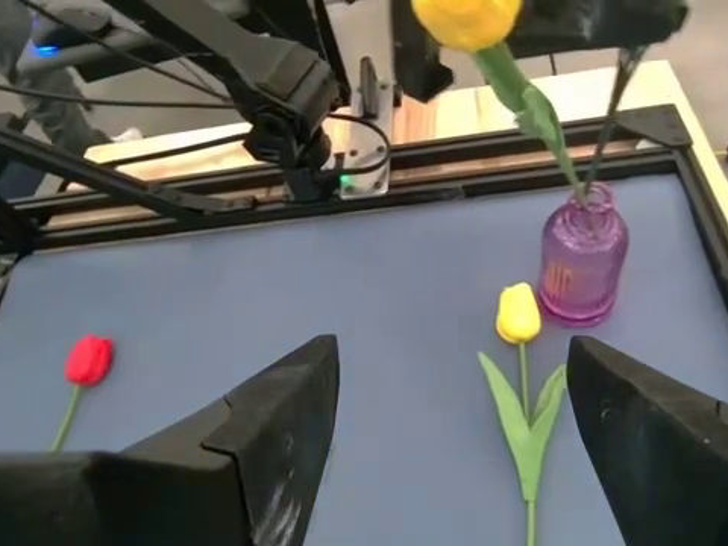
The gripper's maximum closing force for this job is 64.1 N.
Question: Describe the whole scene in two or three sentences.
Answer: A dark gripper reaches over a blue-grey work surface where a red flower and a yellow tulip are lying. A purple glass vase holding a stem stands on the right side. Black frame rails, cables and another robot arm are visible along the far edge, with pale wood behind.

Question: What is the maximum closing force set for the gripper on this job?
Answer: The maximum closing force is 64.1 N.

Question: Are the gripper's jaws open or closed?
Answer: Open, with a wide gap

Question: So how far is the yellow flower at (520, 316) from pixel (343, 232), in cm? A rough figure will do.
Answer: The yellow flower at (520, 316) and pixel (343, 232) sit about 22 cm from each other.

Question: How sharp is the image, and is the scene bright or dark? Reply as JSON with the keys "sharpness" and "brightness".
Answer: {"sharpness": "slightly soft", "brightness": "bright"}

